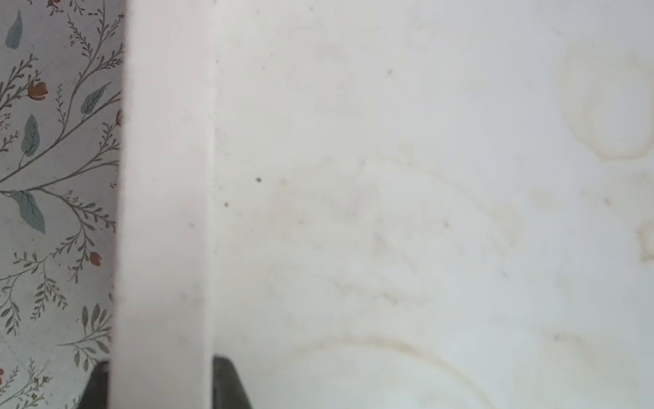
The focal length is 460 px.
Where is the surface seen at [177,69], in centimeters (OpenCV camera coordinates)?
(-2.2, -1.9, 6.6)

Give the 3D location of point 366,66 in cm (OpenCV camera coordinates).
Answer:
(0.8, -2.9, 10.6)

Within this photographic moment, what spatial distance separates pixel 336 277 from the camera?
0.10m

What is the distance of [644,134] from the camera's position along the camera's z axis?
0.12 m

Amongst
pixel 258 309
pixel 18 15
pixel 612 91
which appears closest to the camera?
pixel 258 309

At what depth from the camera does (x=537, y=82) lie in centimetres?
11.5

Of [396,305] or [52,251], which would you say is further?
[52,251]

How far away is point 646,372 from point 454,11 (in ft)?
0.25

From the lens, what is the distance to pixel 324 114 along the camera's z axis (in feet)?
0.34

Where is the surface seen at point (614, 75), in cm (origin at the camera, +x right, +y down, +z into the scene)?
(5.8, -2.7, 11.9)

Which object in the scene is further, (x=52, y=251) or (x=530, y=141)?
(x=52, y=251)

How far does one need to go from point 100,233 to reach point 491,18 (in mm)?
285

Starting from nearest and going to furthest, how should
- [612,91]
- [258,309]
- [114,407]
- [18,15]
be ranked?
[114,407] → [258,309] → [612,91] → [18,15]

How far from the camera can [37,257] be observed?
29.8 centimetres

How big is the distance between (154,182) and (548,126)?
0.09m

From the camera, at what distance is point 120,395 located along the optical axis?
62 millimetres

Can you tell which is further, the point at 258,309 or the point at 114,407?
the point at 258,309

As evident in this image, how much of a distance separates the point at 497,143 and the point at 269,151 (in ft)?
0.16

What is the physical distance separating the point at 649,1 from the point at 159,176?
4.50 inches

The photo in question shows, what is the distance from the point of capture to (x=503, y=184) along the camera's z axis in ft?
0.37

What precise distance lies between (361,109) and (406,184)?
0.02m

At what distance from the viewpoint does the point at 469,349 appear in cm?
11.0

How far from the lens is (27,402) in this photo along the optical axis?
298mm
